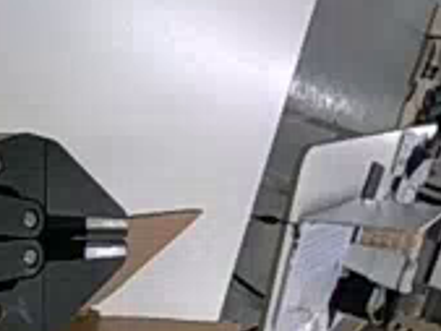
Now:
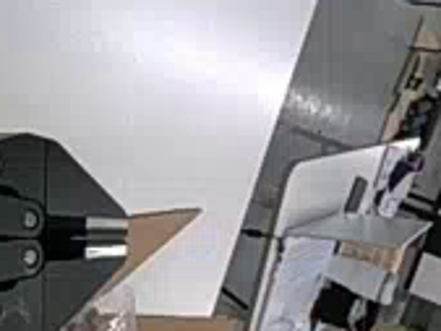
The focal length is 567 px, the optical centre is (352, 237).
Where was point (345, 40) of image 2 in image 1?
[359, 29]
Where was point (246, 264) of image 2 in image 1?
[261, 252]
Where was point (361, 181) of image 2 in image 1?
[377, 166]
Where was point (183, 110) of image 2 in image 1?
[187, 79]
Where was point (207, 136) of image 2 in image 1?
[213, 109]
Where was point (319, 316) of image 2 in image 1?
[338, 306]
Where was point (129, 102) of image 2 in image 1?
[127, 68]
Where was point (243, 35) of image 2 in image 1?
[249, 0]
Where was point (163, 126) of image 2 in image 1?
[165, 95]
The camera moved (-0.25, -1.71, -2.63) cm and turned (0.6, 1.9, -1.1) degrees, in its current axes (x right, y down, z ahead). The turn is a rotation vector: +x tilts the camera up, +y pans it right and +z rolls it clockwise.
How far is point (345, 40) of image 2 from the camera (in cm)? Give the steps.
In image 1: (359, 29)
Lens distortion: small
Corrected for the turn = (359, 29) rotated by (-0.6, -1.9, 1.1) degrees = (344, 36)
Disparity in y = 36 − 40 = -4 px, too small to triangulate
Estimated depth ≈ 319.8 cm
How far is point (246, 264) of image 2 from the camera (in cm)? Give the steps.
In image 1: (261, 252)
Lens distortion: small
Corrected for the turn = (261, 252) rotated by (-0.6, -1.9, 1.1) degrees = (241, 256)
Disparity in y = 256 − 264 = -8 px, too small to triangulate
Estimated depth ≈ 282.9 cm
